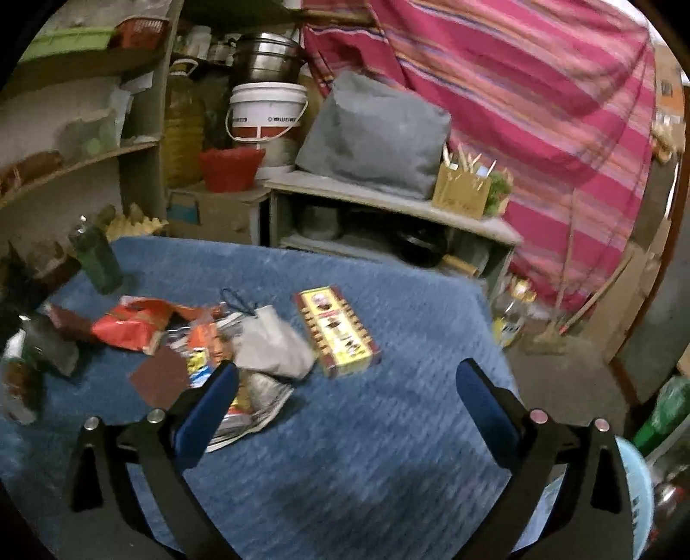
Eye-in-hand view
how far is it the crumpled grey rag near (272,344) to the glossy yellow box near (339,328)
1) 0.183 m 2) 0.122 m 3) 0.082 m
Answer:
3)
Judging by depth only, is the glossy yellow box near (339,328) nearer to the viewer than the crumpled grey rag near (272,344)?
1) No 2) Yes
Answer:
1)
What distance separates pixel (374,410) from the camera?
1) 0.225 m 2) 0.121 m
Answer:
1)
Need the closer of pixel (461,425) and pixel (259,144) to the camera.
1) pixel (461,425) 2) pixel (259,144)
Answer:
1)
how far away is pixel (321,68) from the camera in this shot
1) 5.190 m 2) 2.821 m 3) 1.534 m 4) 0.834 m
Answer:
4)
